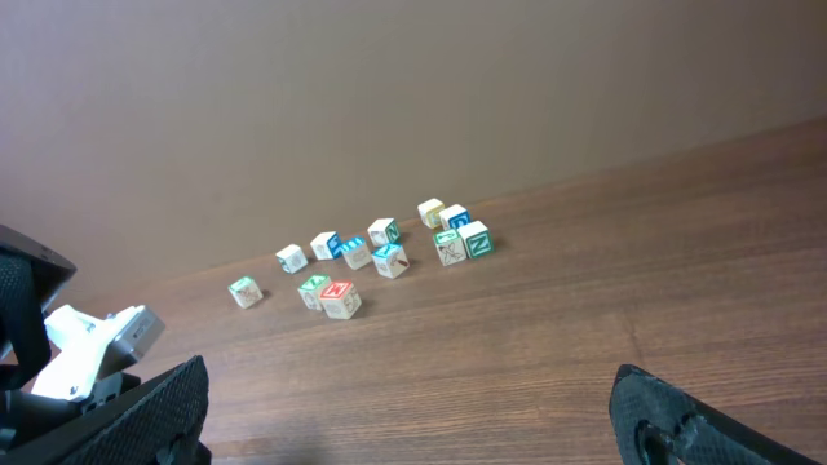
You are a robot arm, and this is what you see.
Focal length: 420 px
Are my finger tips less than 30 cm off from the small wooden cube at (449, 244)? no
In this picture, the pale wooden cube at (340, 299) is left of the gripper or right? left
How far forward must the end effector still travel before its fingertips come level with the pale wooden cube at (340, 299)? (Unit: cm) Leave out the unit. 30.9
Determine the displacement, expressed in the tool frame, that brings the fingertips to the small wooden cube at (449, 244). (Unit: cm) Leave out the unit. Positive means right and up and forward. 4.3, -14.4, 36.3
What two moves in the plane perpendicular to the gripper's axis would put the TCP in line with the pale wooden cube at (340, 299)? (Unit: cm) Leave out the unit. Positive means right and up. -7.7, -18.3
